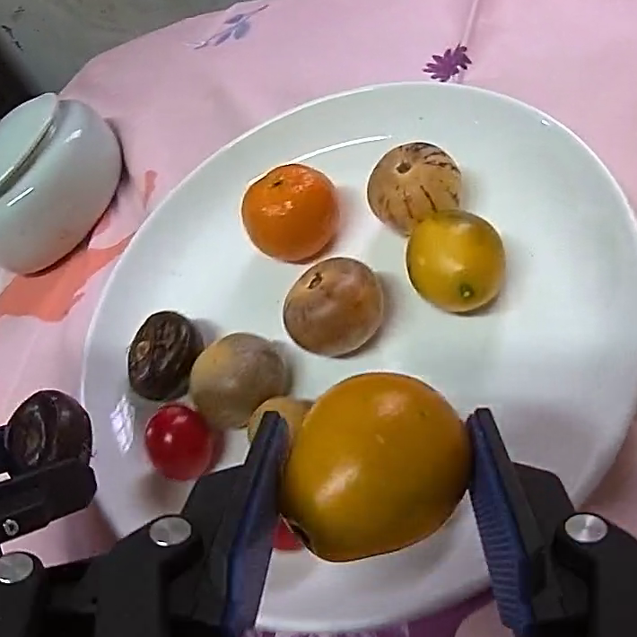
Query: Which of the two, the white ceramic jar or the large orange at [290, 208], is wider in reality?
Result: the white ceramic jar
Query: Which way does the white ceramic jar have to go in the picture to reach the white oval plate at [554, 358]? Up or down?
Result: down
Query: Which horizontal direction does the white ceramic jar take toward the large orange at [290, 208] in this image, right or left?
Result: right
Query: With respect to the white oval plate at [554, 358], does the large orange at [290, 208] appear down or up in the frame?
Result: up
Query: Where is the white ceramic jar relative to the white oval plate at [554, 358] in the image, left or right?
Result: left
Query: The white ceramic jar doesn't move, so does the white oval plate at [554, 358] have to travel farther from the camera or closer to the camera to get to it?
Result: farther
